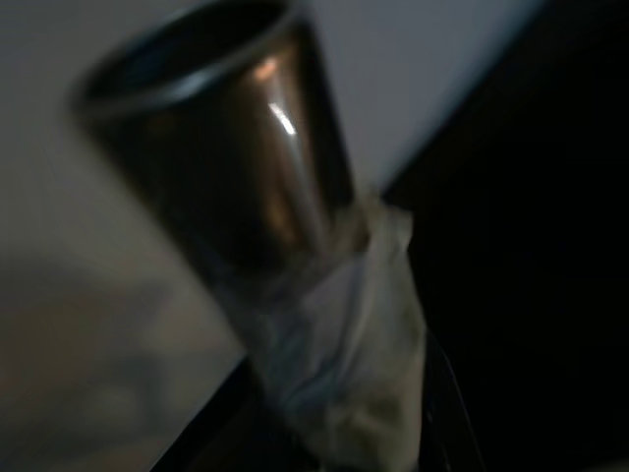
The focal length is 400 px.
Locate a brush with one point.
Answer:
(247, 186)

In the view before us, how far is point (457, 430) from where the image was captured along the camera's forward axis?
0.065 meters

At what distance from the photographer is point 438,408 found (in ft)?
0.219
